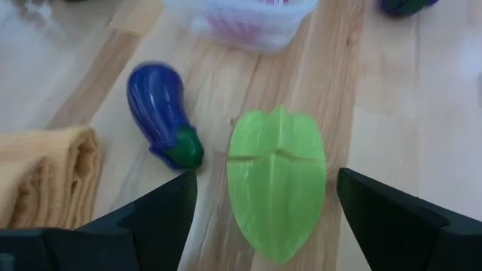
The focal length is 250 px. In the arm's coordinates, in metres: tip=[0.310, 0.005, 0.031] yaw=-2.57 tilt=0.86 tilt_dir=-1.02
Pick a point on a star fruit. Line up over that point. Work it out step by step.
Star fruit: pixel (276, 181)
Spot straight below the gripper: (265, 181)
Error right in the picture: about 0.005 m
Error up in the picture: about 0.000 m
Picture right, in the arm's axes = (cos(yaw), sin(yaw)) = (cos(-2.57), sin(-2.57)) = (-0.841, -0.541)
Picture up, in the arm's axes = (-sin(yaw), cos(yaw)) = (0.541, -0.841)
Move = error right * picture right + error up * picture up = 0.005 * (-0.841, -0.541) + 0.000 * (0.541, -0.841) = (-0.004, -0.003) m
Target = tip + move = (0.310, 0.005) + (-0.004, -0.003) = (0.306, 0.002) m
Distance to move = sqrt((-0.004)^2 + (-0.003)^2) = 0.005 m
Already lined up (within 0.02 m)? 0.005 < 0.02, so yes
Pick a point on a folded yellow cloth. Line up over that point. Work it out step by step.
Folded yellow cloth: pixel (45, 173)
Spot straight below the gripper: (265, 181)
Error right in the picture: about -0.112 m
Error up in the picture: about 0.009 m
Picture right, in the arm's axes = (cos(yaw), sin(yaw)) = (cos(-2.57), sin(-2.57)) = (-0.841, -0.541)
Picture up, in the arm's axes = (-sin(yaw), cos(yaw)) = (0.541, -0.841)
Move = error right * picture right + error up * picture up = -0.112 * (-0.841, -0.541) + 0.009 * (0.541, -0.841) = (0.099, 0.053) m
Target = tip + move = (0.310, 0.005) + (0.099, 0.053) = (0.409, 0.058) m
Distance to move = sqrt(0.099^2 + 0.053^2) = 0.112 m
Already lined up (within 0.02 m)? 0.112 >= 0.02, so no
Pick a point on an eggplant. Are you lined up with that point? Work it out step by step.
Eggplant: pixel (162, 113)
Spot straight below the gripper: (265, 181)
Error right in the picture: about -0.056 m
Error up in the picture: about 0.046 m
Picture right, in the arm's axes = (cos(yaw), sin(yaw)) = (cos(-2.57), sin(-2.57)) = (-0.841, -0.541)
Picture up, in the arm's axes = (-sin(yaw), cos(yaw)) = (0.541, -0.841)
Move = error right * picture right + error up * picture up = -0.056 * (-0.841, -0.541) + 0.046 * (0.541, -0.841) = (0.072, -0.008) m
Target = tip + move = (0.310, 0.005) + (0.072, -0.008) = (0.382, -0.003) m
Distance to move = sqrt(0.072^2 + (-0.008)^2) = 0.072 m
Lined up (within 0.02 m)? 0.072 >= 0.02, so no
